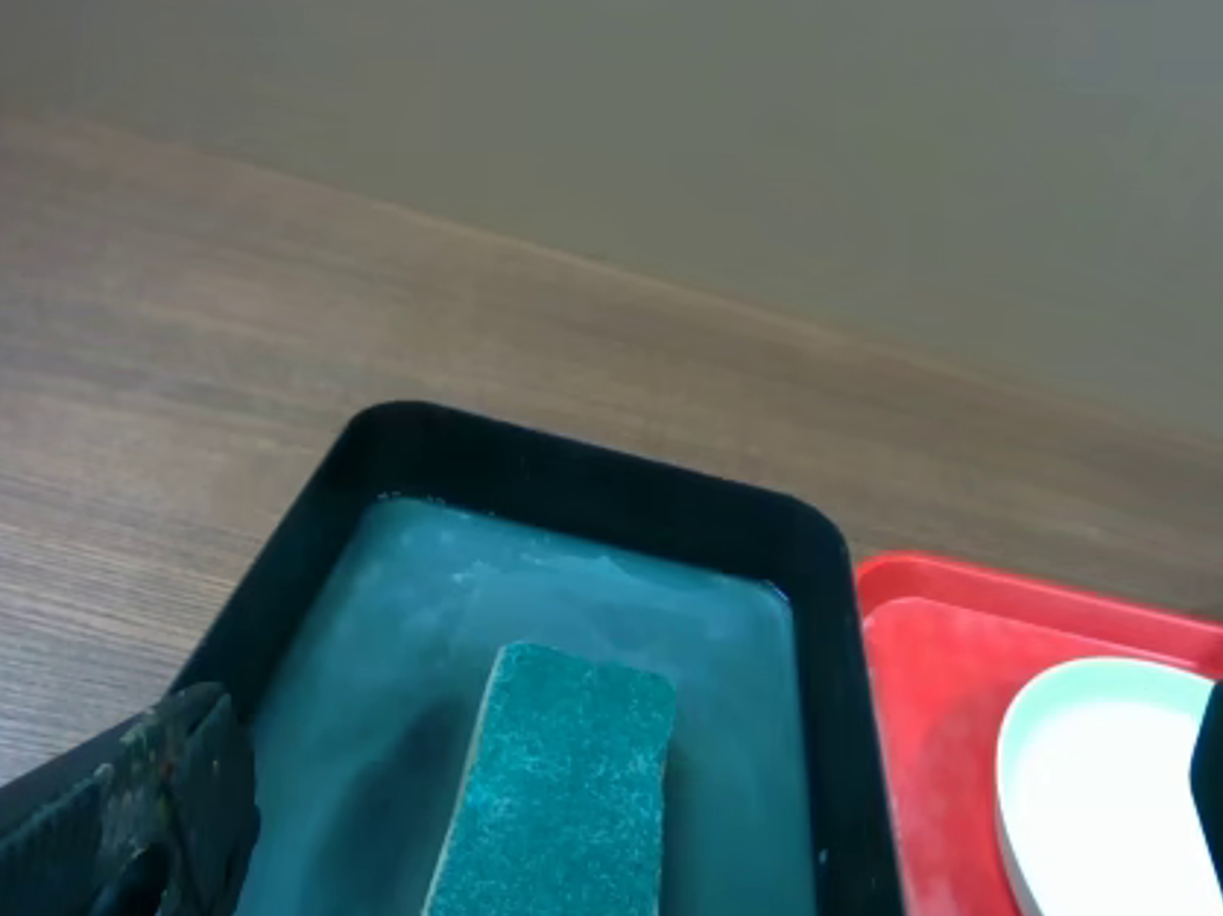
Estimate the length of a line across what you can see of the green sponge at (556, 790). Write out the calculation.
Real size ~ 5.1 cm
Edges: (463, 782), (661, 800)
Size in the image = sqrt((661 - 463)**2 + (800 - 782)**2) = 199 px
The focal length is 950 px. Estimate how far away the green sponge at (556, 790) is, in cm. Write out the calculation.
Depth = focal length * real size / size in the image = 950 * 5.1 / 199 = 24.3 cm
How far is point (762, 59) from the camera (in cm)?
54.5
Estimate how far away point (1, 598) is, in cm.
27.6
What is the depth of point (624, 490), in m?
0.36
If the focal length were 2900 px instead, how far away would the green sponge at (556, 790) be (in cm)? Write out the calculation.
Depth = focal length * real size / size in the image = 2900 * 5.1 / 199 = 74.3 cm
